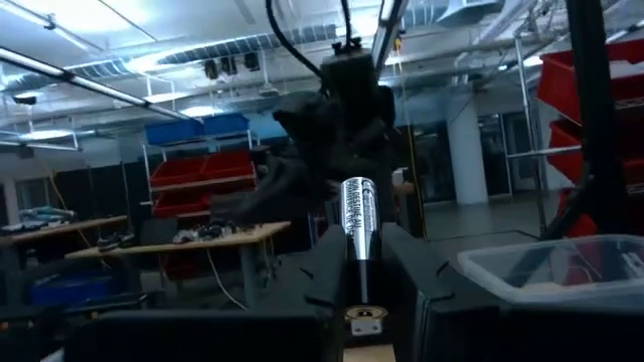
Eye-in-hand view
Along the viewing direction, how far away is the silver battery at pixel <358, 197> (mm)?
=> 113
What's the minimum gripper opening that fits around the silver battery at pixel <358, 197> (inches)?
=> 0.5
